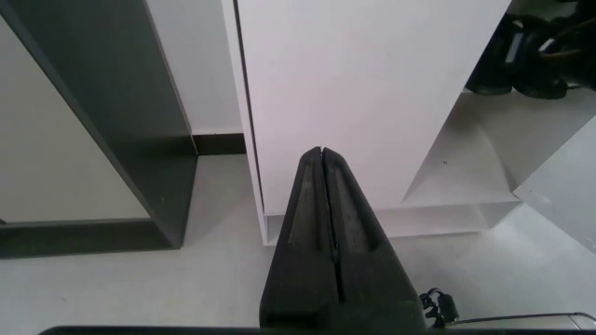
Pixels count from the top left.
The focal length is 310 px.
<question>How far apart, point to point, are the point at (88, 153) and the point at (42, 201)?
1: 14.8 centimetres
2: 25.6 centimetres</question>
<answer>1</answer>
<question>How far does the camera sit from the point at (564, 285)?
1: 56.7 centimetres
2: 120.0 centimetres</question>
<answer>1</answer>
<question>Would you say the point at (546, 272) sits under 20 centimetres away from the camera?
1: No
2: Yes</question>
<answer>1</answer>
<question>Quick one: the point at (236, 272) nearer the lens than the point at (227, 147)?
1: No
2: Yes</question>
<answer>2</answer>
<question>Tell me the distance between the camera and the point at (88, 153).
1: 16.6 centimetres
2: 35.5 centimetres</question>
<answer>2</answer>
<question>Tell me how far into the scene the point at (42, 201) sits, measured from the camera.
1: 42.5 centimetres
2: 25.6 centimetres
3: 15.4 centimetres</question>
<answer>1</answer>
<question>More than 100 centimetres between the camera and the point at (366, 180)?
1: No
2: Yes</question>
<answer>1</answer>
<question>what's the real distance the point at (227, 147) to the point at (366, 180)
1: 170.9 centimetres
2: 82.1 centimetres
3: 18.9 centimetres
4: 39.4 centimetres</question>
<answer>4</answer>
